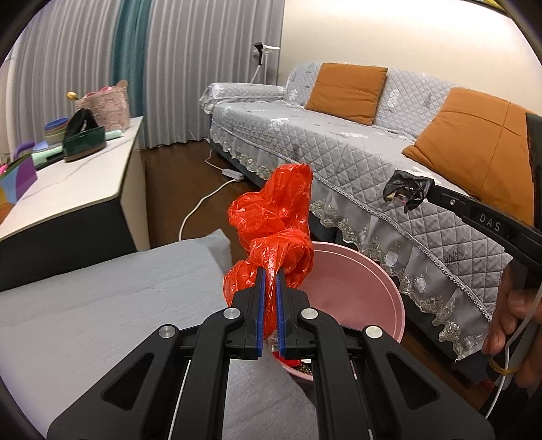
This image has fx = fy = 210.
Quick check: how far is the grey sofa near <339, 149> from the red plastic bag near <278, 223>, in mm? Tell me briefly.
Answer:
Around 486 mm.
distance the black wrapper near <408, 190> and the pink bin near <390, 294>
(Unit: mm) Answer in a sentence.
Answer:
I get 212 mm.
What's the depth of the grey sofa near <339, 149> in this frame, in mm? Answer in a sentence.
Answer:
That's 549 mm.
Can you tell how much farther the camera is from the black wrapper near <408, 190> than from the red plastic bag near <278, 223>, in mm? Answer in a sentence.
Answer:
The gap is 23 mm.
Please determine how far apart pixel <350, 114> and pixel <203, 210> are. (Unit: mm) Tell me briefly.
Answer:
Close to 958 mm.
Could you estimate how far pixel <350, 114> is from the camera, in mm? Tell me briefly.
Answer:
1027 mm.
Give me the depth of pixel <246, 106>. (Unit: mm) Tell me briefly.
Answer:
Depth: 1198 mm.
